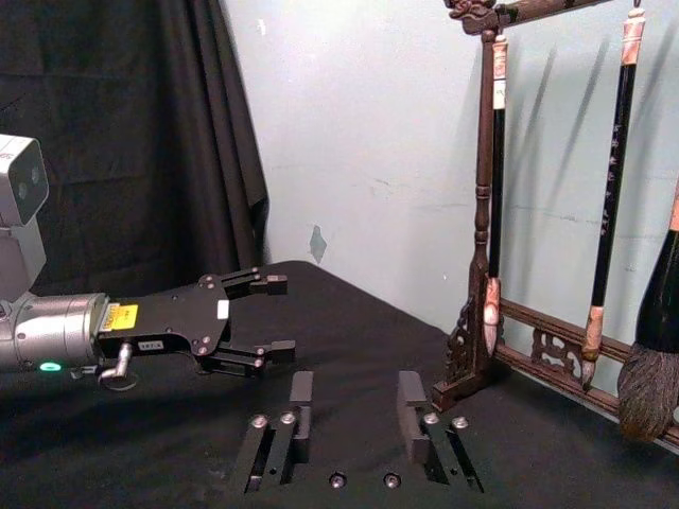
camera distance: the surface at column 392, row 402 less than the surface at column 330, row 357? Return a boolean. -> true
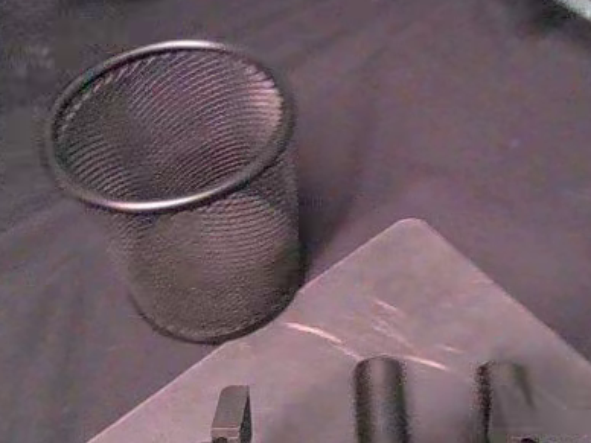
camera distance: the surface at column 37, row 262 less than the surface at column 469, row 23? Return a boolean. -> true
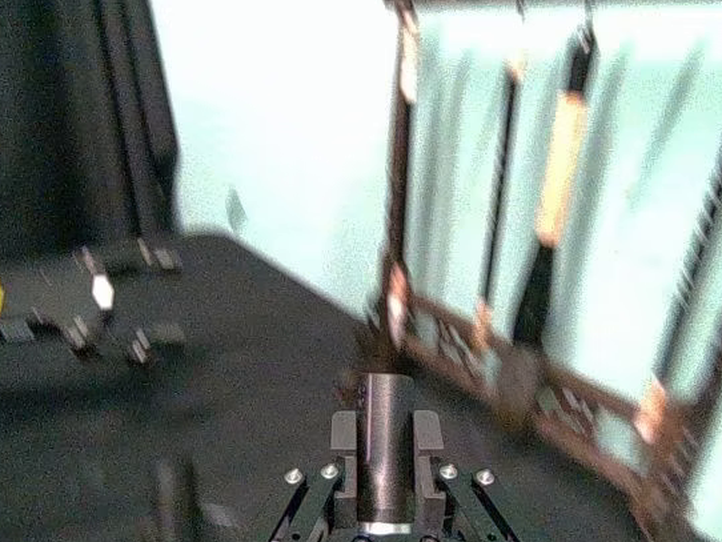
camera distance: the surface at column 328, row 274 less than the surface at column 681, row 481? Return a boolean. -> false
